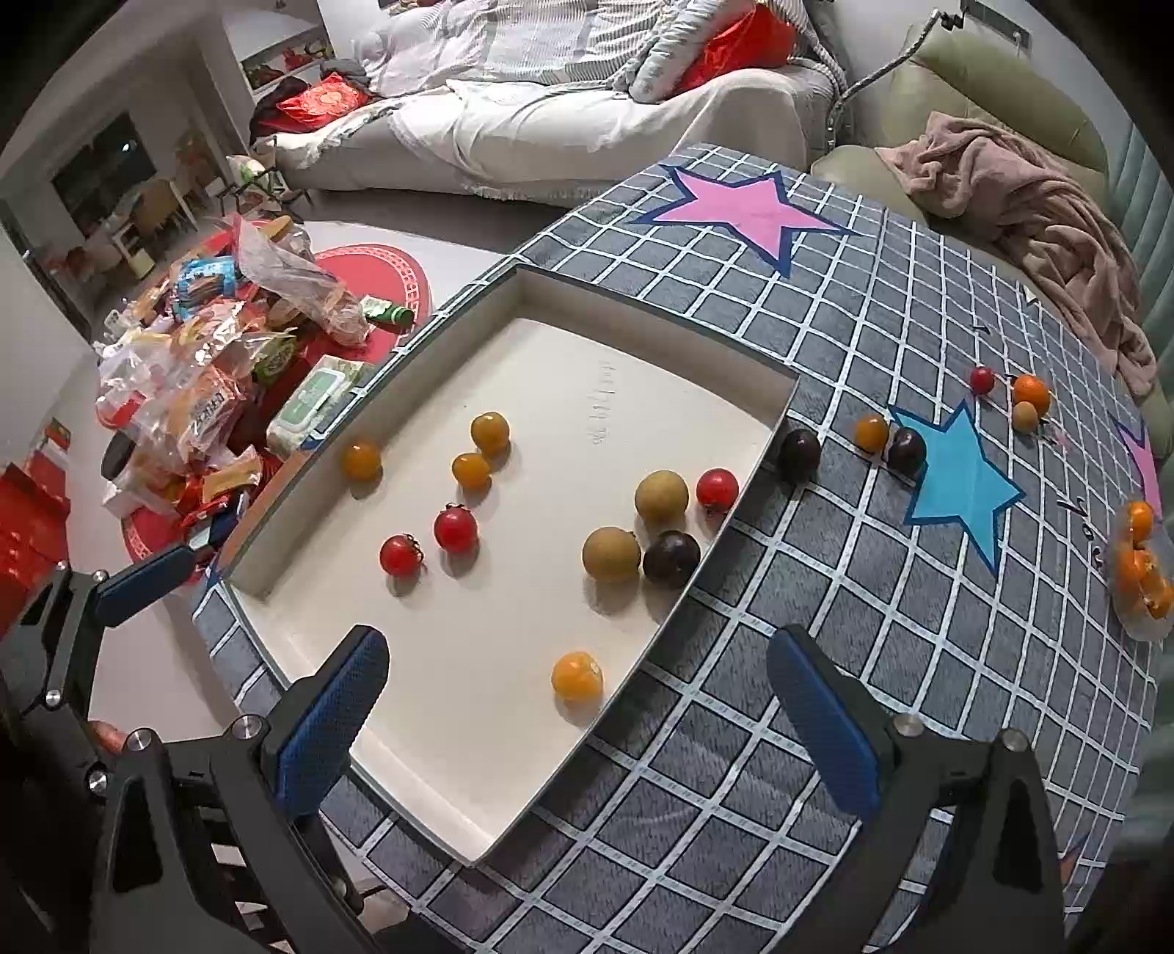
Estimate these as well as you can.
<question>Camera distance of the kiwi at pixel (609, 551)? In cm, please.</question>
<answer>19.7</answer>
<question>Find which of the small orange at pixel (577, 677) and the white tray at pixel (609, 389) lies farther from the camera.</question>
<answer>white tray</answer>
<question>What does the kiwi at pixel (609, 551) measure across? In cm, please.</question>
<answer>2.6</answer>
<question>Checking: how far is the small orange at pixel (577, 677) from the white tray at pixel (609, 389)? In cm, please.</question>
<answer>16.6</answer>
